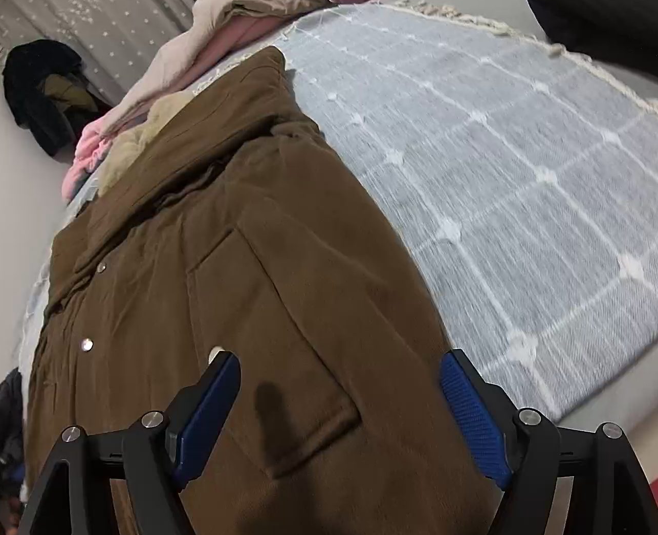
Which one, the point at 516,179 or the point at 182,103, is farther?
the point at 182,103

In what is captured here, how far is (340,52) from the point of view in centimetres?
37.1

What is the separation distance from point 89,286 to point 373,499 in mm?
421

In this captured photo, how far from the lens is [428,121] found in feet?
0.710

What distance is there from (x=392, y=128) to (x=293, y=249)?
0.435 feet

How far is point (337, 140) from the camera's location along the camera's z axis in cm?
25.1

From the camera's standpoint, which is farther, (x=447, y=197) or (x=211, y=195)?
(x=211, y=195)

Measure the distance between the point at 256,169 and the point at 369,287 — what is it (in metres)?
0.150

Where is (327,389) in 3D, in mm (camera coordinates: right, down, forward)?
(-1, 52, 128)

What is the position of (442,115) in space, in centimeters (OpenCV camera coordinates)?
(8.8, -11.9, 21.4)

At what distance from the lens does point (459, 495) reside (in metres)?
0.086

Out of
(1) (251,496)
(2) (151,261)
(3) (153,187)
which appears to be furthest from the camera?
(3) (153,187)

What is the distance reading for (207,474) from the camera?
13.1 cm

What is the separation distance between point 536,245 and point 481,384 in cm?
9.2

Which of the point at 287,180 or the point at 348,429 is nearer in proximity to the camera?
the point at 348,429

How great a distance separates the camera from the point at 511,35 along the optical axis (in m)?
0.239

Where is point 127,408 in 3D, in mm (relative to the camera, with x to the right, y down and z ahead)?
(-159, 109, 192)

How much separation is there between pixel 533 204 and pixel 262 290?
0.161 m

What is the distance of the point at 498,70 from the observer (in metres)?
0.216

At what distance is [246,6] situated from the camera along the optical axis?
0.620m

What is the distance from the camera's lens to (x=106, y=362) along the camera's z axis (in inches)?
9.14

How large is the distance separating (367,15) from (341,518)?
2.138 ft

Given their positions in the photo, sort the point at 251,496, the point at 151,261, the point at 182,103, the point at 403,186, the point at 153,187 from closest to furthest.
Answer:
the point at 251,496 → the point at 403,186 → the point at 151,261 → the point at 153,187 → the point at 182,103
